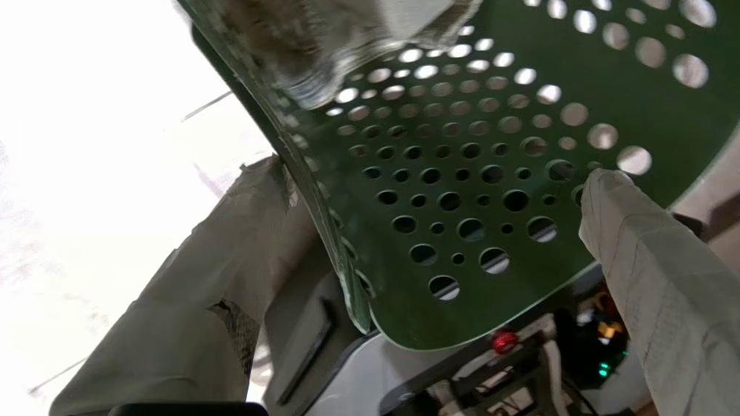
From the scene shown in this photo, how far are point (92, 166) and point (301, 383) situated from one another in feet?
0.926

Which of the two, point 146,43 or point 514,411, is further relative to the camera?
point 514,411

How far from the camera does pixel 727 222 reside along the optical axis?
1076mm

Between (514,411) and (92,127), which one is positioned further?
(514,411)

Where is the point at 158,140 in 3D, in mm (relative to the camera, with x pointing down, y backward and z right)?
(-65, -471, -204)

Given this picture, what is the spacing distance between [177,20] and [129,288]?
302mm

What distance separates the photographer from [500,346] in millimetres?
453

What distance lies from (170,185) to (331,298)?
0.717 ft

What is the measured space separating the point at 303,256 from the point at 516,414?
367 millimetres

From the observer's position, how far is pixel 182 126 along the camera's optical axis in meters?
0.470

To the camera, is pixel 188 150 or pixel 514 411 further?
pixel 514 411

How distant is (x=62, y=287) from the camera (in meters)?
0.518

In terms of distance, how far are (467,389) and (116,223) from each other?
17.54 inches

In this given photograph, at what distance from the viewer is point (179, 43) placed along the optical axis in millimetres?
431

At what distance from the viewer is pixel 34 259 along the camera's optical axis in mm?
491

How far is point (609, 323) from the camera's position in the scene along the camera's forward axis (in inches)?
24.40

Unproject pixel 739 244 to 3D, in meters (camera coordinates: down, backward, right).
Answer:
(0.095, -1.179, 0.960)

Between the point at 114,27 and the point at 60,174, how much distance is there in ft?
0.492

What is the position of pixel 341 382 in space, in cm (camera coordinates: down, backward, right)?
(14.4, -39.5, -2.3)

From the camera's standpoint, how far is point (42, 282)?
508 mm

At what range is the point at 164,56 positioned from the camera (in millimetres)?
432
